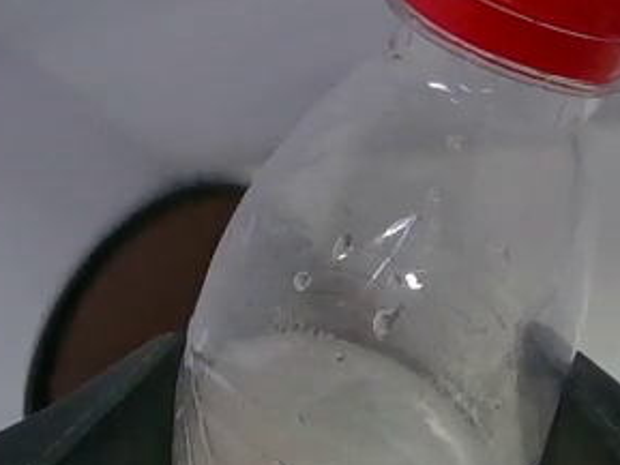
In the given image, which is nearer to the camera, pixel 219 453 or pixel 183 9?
pixel 219 453

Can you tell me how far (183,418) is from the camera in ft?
0.417

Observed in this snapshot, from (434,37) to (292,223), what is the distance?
0.032m

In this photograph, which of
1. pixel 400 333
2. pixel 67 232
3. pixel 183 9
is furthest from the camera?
pixel 67 232

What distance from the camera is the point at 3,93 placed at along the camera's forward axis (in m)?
0.788

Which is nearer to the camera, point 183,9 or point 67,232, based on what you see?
point 183,9

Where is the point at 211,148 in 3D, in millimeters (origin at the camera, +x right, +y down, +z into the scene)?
(-95, -82, 846)

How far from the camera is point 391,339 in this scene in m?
0.110

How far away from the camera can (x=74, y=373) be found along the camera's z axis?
20.26 inches

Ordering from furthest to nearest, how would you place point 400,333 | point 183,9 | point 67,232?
point 67,232 > point 183,9 > point 400,333

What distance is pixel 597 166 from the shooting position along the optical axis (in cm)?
65.9

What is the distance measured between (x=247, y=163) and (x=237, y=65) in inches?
6.04

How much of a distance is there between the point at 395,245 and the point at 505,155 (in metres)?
0.018

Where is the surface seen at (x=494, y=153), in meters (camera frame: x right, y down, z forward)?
(0.024, -0.010, 0.108)

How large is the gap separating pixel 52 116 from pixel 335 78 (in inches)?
11.75

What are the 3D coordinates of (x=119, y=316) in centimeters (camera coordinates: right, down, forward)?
(-11.6, 5.1, 53.0)

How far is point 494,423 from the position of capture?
0.112 m

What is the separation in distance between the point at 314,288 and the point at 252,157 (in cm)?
73.2

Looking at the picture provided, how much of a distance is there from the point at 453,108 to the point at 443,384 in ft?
0.118

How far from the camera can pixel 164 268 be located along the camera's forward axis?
536 millimetres

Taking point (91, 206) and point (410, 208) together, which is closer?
point (410, 208)

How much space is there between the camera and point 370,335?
110 mm

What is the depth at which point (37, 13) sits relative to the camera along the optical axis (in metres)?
0.731
